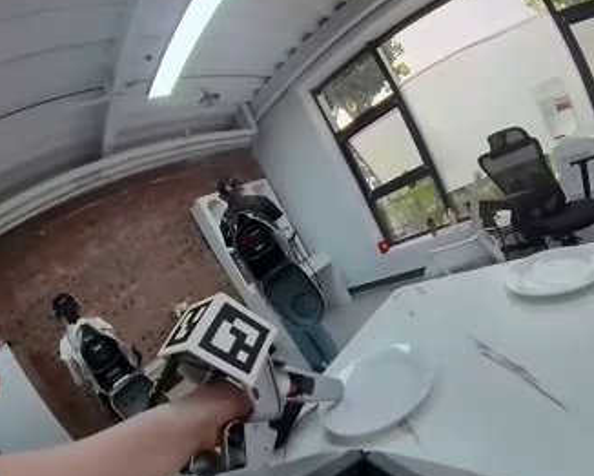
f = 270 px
From where the picture was taken, the surface at 283,70 is about ten feet away.
Of the pair the surface at 352,347 and the surface at 352,270, the one farther out is the surface at 352,270.
The camera's distance to the surface at 354,163 comes out to eleven feet.
The surface at 279,177 lies at roughly thirteen feet from the camera.
The surface at 248,72 has a depth from the camera of ten feet.
